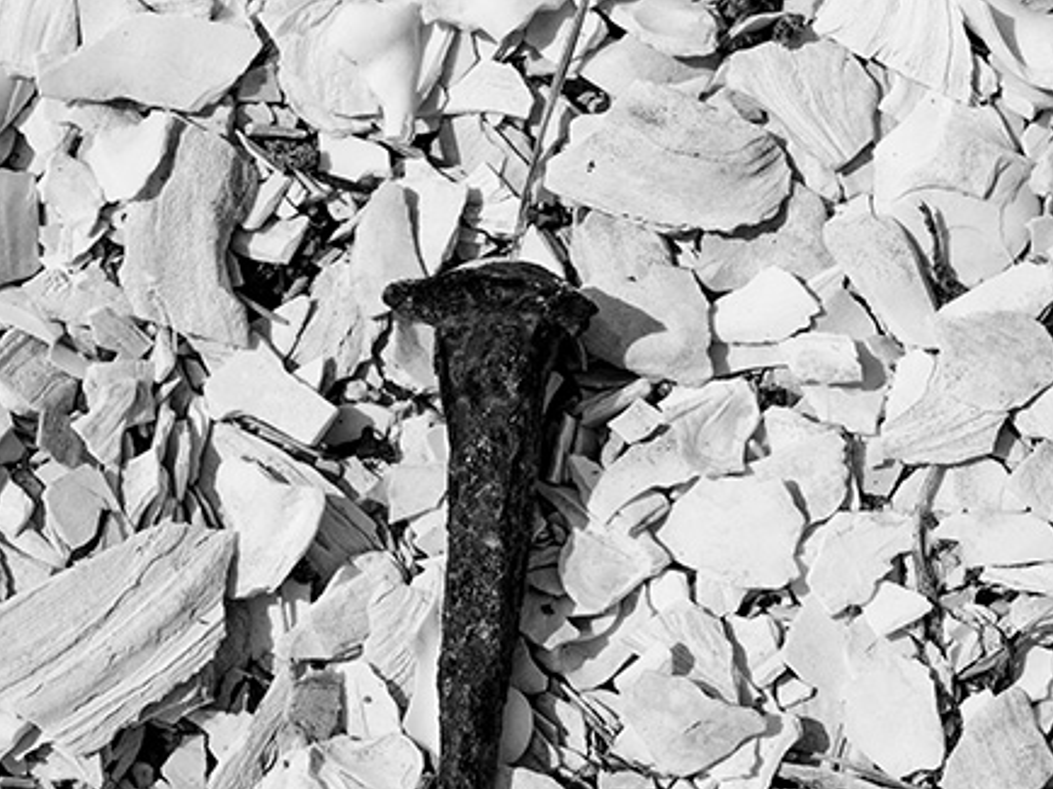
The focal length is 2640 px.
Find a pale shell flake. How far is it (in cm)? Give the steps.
Location: (673, 163)
Edges: (556, 154), (789, 173)
Span in pixels = √((789 - 556)² + (173 - 154)²) = 234 px
Actual span ≈ 4.9 cm
Depth = focal length × actual span / span in pixels = 2640 × 4.9 / 234 = 55.3 cm
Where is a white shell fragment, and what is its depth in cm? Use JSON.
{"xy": [86, 639], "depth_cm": 55.5}
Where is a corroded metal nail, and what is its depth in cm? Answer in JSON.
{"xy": [484, 525], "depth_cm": 54.0}
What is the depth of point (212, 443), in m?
0.566
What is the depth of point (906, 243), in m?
0.552
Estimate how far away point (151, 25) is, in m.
0.568
